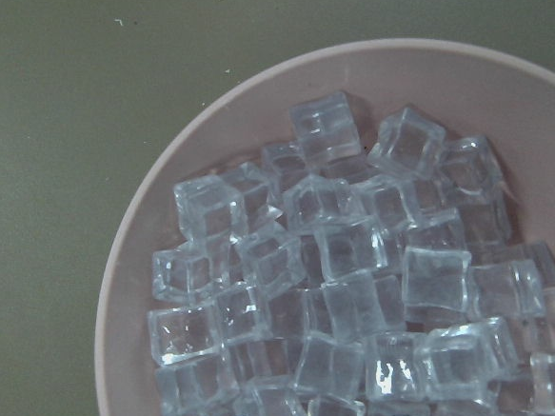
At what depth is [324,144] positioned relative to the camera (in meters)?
0.178

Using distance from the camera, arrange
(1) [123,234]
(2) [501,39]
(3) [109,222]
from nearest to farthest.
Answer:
(1) [123,234] → (2) [501,39] → (3) [109,222]

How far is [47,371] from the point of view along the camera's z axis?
261mm

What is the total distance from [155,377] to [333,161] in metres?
0.109

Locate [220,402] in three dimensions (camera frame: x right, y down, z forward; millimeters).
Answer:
(-22, 76, 176)

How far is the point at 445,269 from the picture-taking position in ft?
0.555

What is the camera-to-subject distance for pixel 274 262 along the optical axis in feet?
0.592

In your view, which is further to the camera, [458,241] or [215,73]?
[215,73]

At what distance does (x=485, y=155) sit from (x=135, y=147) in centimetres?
19.8

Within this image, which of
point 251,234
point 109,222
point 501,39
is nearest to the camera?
point 251,234

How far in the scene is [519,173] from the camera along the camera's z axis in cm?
16.8

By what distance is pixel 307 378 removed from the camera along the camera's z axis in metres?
0.176

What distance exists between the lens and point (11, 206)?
285mm

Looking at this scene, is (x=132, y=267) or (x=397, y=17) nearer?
(x=132, y=267)

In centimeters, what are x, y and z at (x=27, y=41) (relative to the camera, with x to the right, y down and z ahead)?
(-17.1, -11.4, 30.4)

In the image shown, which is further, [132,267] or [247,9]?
[247,9]

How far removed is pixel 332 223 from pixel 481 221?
59 millimetres

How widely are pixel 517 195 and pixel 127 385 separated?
0.535ft

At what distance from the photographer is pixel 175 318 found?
0.174 m

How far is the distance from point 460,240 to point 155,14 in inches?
9.23

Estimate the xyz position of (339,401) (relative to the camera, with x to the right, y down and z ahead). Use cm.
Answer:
(2.4, 7.5, 17.3)

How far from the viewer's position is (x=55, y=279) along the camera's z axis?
270 mm

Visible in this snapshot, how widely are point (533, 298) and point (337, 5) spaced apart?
0.194 m
